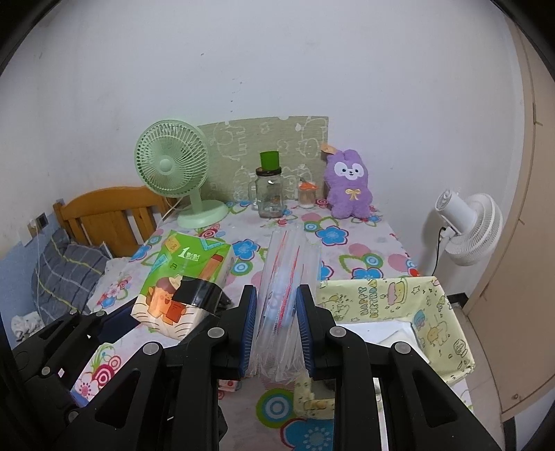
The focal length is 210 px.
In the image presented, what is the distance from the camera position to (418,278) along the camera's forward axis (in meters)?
0.241

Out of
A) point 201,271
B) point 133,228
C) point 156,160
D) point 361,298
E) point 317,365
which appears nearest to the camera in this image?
point 317,365

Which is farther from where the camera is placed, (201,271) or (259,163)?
(259,163)

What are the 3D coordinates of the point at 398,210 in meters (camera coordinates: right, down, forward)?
(0.471, -0.103, 0.721)

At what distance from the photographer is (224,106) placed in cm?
57.3

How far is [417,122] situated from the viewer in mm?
534

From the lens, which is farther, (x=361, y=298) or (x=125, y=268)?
(x=125, y=268)

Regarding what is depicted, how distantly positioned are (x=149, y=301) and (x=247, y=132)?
24.78 inches

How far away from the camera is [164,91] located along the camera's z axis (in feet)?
1.743

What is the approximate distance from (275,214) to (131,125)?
654 millimetres

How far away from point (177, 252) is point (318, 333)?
0.345 feet

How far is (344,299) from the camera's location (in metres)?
0.262

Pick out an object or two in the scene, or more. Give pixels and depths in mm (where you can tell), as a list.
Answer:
- clear plastic zip bag [290,274]
- white fan [465,226]
- yellow patterned box [399,312]: 267 mm

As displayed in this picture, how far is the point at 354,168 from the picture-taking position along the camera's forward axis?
0.576 m

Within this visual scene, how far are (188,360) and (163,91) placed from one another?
0.805m

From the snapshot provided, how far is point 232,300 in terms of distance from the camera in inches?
14.41

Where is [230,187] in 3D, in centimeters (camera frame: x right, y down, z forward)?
(-16.0, -17.7, 72.4)

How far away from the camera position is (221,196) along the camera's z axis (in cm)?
74.3
